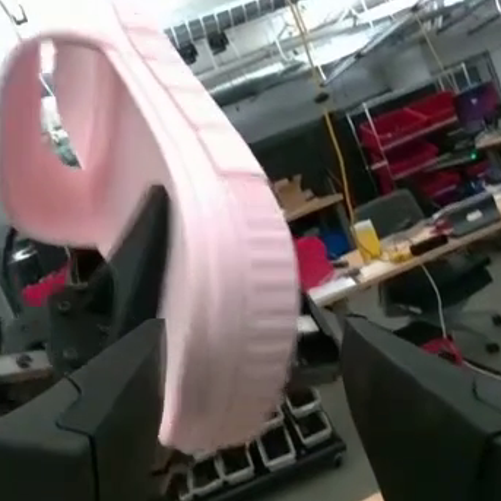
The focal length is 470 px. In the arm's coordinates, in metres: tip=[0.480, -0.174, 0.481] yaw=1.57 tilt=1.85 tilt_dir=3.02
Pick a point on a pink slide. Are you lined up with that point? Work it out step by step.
Pink slide: at (228, 392)
Where the gripper would land, going straight down: (251, 336)
Error right in the picture ~ -0.010 m
Error up in the picture ~ 0.001 m
Picture right, in the arm's axes = (cos(yaw), sin(yaw)) = (cos(1.57), sin(1.57)) = (0.001, 1.000)
Picture up, in the arm's axes = (-sin(yaw), cos(yaw)) = (-1.000, 0.001)
Move = error right * picture right + error up * picture up = -0.010 * (0.001, 1.000) + 0.001 * (-1.000, 0.001) = (-0.001, -0.010) m
Target = tip + move = (0.480, -0.174) + (-0.001, -0.010) = (0.479, -0.184) m
Length of the move = sqrt((-0.001)**2 + (-0.010)**2) = 0.010 m
Lined up (within 0.02 m)? 0.010 < 0.02, so yes
